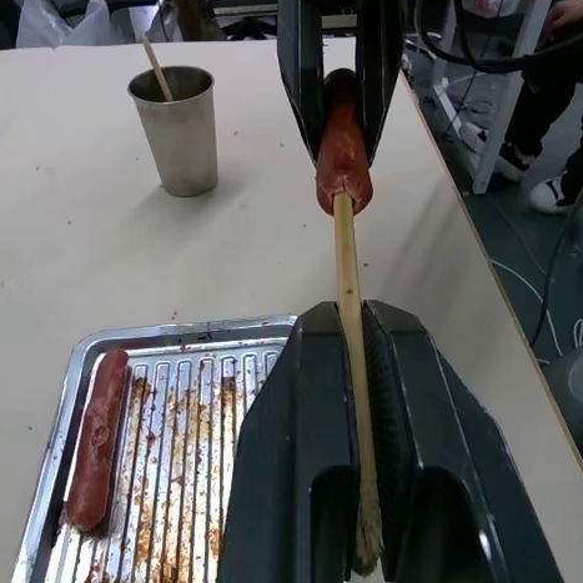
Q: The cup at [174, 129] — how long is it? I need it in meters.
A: Best guess, 0.104 meters.
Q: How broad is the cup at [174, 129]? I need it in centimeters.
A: Something like 5.4 centimeters.
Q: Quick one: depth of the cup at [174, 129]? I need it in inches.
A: Looks like 14.5 inches.
